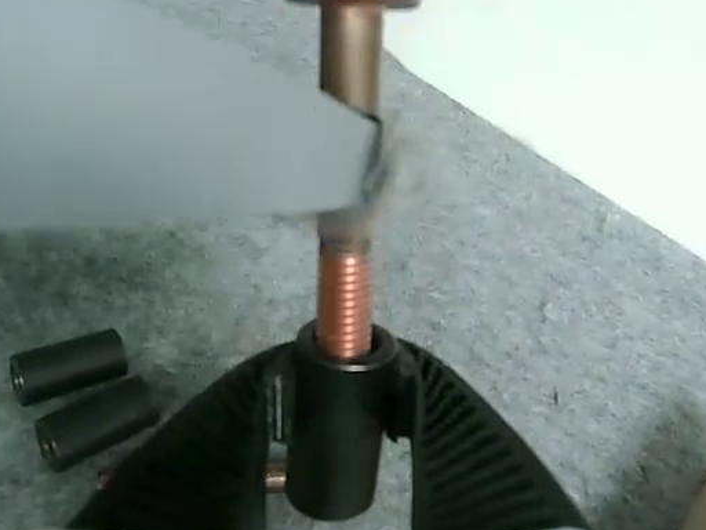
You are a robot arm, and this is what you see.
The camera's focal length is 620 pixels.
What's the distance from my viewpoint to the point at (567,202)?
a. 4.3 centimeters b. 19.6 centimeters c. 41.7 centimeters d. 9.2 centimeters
c. 41.7 centimeters
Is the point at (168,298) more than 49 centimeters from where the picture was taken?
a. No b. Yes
a. No
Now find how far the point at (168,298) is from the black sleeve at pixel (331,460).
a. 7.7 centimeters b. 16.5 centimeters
b. 16.5 centimeters
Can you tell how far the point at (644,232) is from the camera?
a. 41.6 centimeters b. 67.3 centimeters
a. 41.6 centimeters
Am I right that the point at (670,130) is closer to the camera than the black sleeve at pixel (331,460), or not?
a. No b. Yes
a. No
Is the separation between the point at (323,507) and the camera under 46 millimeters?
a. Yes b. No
b. No
